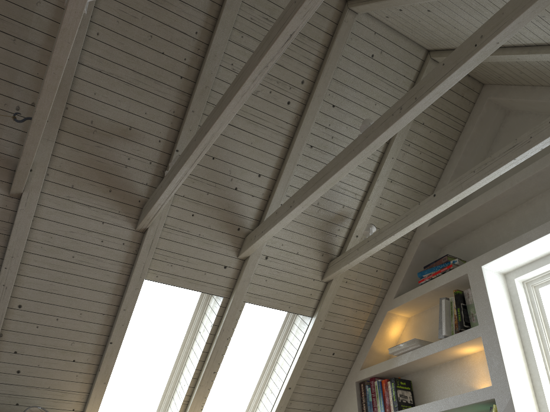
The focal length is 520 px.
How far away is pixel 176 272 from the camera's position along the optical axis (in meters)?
2.83

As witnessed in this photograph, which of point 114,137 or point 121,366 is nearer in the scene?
point 114,137

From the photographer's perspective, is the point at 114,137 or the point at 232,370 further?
the point at 232,370

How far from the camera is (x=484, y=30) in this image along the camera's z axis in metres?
1.82

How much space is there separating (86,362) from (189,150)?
137 centimetres

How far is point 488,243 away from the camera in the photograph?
10.3ft

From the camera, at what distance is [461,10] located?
94.6 inches

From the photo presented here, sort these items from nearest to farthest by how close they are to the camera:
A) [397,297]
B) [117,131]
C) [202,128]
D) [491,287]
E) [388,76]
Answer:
[202,128] < [117,131] < [491,287] < [388,76] < [397,297]

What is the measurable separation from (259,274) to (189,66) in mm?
1196

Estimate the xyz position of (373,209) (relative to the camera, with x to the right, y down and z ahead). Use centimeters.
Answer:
(60, 2, 319)

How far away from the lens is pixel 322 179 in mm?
2413

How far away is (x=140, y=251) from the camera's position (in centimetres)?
268

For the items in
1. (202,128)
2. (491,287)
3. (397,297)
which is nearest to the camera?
(202,128)

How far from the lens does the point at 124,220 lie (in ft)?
8.68

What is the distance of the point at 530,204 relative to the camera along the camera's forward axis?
9.83 feet

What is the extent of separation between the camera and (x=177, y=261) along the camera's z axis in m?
2.82

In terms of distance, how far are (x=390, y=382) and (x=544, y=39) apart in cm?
207

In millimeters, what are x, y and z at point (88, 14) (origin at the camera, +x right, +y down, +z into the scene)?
(-797, -813, 2331)

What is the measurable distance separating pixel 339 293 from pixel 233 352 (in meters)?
0.83

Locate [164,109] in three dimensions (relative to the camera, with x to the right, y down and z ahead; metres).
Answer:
(-0.54, -0.46, 2.59)

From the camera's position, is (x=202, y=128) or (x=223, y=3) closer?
(x=202, y=128)

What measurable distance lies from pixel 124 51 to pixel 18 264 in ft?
3.67

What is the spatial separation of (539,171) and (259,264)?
159 cm
